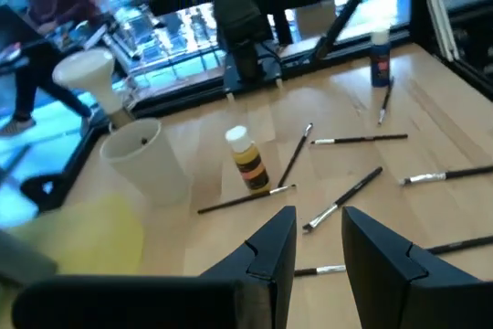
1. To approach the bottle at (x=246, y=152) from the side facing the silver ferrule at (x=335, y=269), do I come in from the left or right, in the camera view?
right
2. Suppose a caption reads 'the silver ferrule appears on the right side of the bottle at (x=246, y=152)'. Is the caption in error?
no
